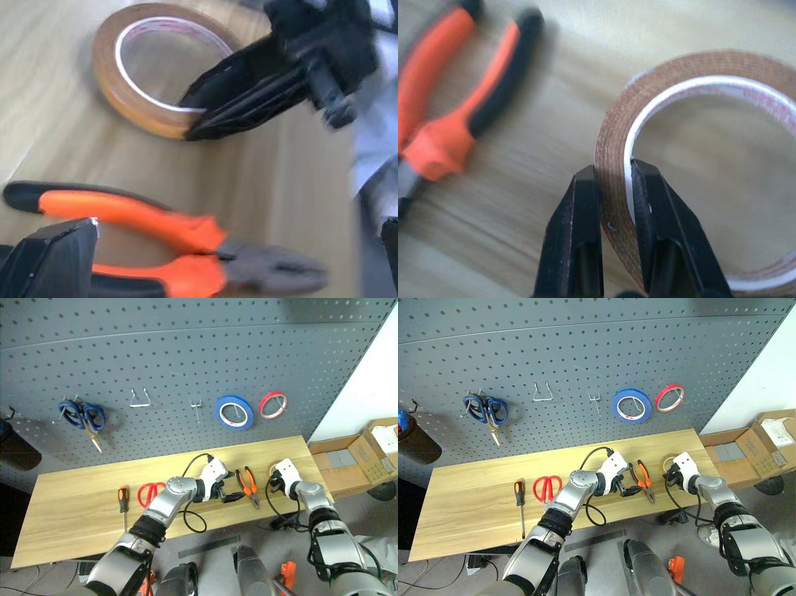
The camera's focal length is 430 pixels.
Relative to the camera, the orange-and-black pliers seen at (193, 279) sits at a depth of 17.9 cm.
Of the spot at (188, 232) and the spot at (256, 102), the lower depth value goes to the spot at (188, 232).
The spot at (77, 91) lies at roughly 26.8 cm from the camera.
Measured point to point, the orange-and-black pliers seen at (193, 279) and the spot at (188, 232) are 2.3 cm apart.
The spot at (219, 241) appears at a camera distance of 19.6 cm.
